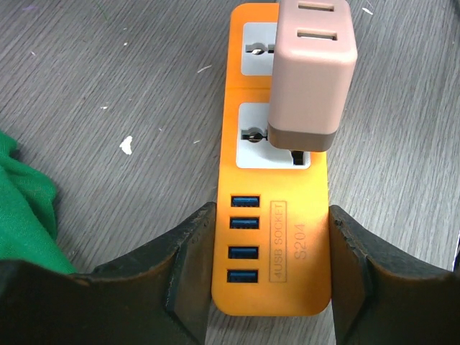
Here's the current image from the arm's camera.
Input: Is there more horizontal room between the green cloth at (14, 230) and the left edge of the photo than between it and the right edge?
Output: No.
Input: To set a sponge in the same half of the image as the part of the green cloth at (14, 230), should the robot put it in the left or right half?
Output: Left.
